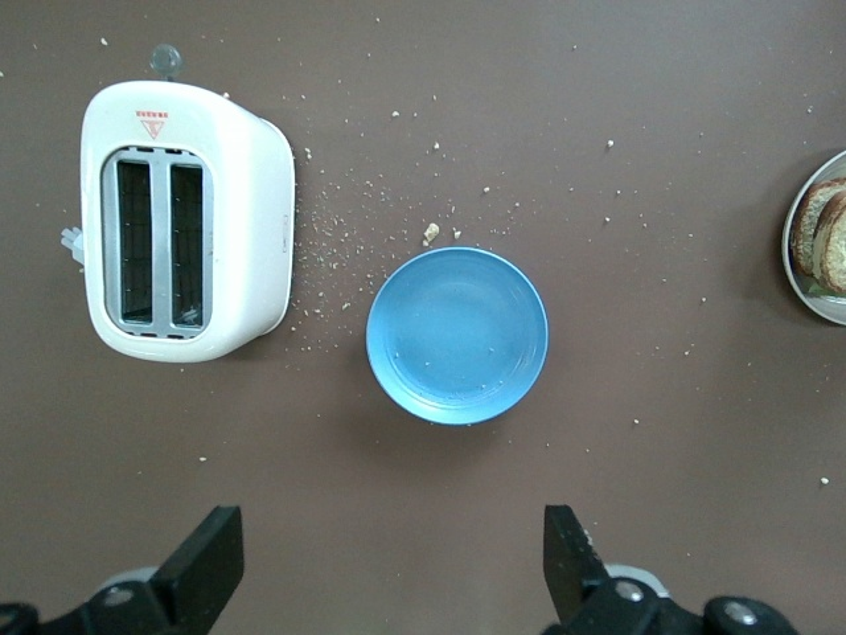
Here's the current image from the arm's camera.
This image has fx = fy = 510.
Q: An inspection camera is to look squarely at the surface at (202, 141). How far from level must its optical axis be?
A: Approximately 89°.
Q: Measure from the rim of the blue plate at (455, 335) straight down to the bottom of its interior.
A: Approximately 21 millimetres.
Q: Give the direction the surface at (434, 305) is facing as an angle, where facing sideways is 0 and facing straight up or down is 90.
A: Approximately 86°.
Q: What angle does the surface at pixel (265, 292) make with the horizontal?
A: Approximately 89°.
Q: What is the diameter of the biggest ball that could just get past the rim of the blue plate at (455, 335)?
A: Approximately 184 millimetres.
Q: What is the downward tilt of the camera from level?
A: Approximately 80°.
